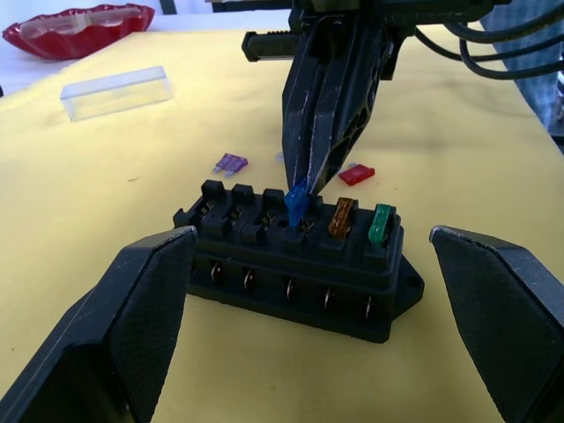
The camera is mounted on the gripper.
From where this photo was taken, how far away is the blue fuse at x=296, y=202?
13.4 centimeters.

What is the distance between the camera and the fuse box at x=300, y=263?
13.1 centimeters.

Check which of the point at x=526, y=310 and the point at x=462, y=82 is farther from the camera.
The point at x=462, y=82.

